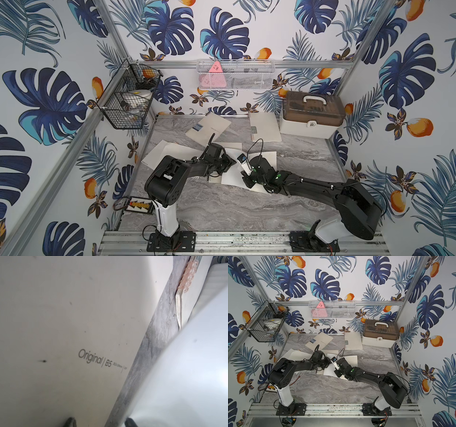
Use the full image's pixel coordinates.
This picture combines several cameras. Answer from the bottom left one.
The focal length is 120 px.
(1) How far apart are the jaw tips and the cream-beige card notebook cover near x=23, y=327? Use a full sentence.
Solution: Measured from the fingertips, the cream-beige card notebook cover near x=23, y=327 is 8.2 centimetres away.
